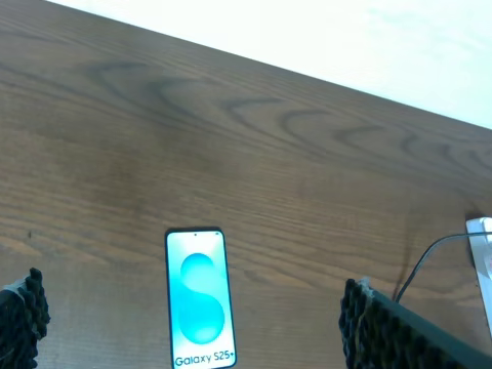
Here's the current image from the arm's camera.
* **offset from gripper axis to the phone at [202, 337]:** Right 6 mm, then down 250 mm.
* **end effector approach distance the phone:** 192 mm.
